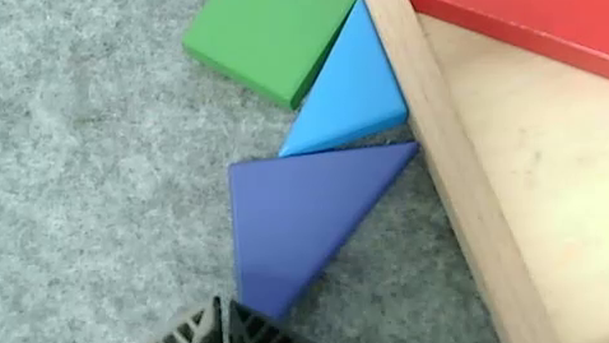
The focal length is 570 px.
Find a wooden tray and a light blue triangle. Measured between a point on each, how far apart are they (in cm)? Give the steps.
Wooden tray: at (562, 166), depth: about 13.9 cm
Light blue triangle: at (356, 101), depth: about 14.3 cm
Offset in the image plane: about 5.2 cm
Depth offset = 14.3 - 13.9 = 0.4 cm
Total distance = sqrt(offset in the image plane^2 + depth offset^2) = sqrt(5.2^2 + 0.4^2) = 5.2 cm
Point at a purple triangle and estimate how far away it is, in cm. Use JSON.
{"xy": [298, 207], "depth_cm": 13.9}
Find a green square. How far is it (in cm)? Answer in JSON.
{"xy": [268, 26], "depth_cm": 15.0}
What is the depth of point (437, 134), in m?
0.137
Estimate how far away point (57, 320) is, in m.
0.149
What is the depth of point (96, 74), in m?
0.164
